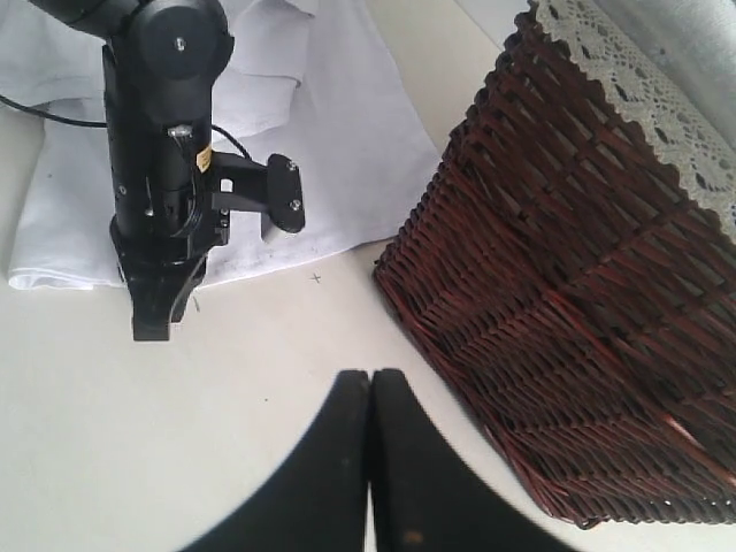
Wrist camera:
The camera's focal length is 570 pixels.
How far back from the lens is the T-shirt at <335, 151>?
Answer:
57.1 cm
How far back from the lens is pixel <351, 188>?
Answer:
55.8 cm
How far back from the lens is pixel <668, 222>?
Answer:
24.9 cm
